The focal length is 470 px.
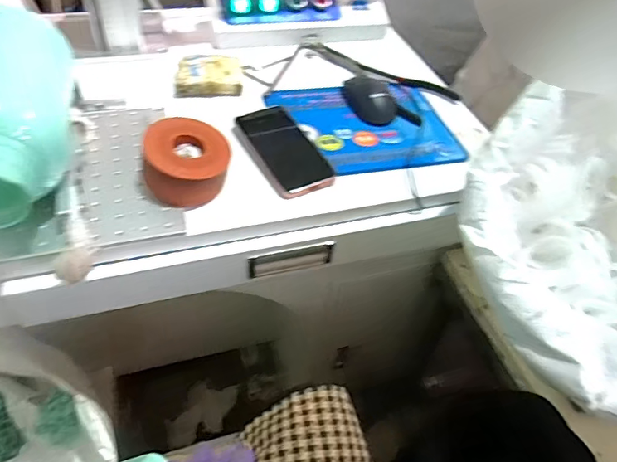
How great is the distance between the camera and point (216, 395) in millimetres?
1031

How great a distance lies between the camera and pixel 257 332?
43.31 inches

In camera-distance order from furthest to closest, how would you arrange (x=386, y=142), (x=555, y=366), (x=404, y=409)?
(x=404, y=409), (x=386, y=142), (x=555, y=366)

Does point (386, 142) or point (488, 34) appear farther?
point (488, 34)

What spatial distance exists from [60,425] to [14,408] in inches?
3.95

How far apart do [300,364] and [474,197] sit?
1.739 feet

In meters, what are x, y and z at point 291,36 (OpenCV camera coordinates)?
(-0.030, -0.342, 0.817)

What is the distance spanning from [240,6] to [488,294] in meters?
0.623

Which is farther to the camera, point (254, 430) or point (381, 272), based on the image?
point (381, 272)

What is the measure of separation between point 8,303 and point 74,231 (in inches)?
4.46

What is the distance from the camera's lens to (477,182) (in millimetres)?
459

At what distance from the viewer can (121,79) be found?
68.5cm

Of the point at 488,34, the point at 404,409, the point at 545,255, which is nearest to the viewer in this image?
the point at 545,255

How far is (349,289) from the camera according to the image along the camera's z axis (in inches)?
31.52

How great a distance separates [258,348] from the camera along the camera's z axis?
114.4 centimetres

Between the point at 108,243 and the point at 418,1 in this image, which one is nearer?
the point at 108,243

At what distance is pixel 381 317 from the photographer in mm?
786

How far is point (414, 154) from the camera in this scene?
2.062 ft

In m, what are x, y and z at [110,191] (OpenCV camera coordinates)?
(-0.228, -0.046, 0.536)

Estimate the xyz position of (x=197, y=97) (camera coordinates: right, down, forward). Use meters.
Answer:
(-0.164, -0.198, 0.687)

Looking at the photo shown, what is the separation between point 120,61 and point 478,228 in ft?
1.910

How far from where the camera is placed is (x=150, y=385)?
3.476 feet

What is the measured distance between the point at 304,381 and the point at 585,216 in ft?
1.828
